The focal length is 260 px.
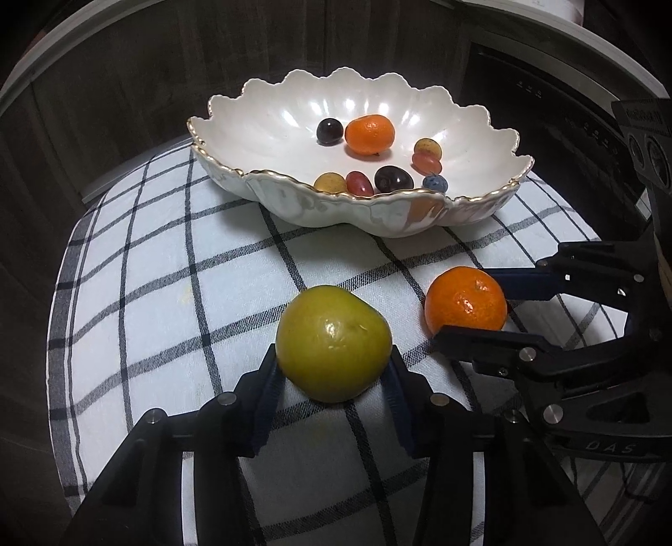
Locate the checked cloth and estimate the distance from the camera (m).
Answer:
(167, 294), 0.140 m

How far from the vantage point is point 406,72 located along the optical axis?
1.496 feet

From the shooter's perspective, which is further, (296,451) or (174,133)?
(174,133)

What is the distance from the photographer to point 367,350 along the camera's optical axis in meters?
0.093

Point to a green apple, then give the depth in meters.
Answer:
(333, 342), 0.090 meters

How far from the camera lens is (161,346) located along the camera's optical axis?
0.400ft

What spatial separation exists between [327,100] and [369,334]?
29.2 centimetres

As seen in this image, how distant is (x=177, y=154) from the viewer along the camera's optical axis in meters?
0.242

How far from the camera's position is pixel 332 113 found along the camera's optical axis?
259 millimetres

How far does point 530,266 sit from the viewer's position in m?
0.162

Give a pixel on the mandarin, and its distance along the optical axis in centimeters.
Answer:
(465,303), 10.9 centimeters

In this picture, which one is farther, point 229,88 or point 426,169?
point 229,88

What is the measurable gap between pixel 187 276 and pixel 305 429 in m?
0.117

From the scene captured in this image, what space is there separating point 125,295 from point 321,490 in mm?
170

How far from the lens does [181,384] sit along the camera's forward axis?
112 millimetres

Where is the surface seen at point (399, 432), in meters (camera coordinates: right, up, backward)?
(0.024, -0.053, -0.080)

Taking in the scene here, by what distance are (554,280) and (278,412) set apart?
15.3cm

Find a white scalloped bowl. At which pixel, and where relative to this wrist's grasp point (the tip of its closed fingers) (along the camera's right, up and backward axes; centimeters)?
(293,206), offset (-1.8, 7.3, 1.2)

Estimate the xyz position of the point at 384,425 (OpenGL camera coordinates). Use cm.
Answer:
(2.4, -6.6, -10.8)

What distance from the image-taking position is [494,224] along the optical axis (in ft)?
0.610

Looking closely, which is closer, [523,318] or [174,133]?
[523,318]
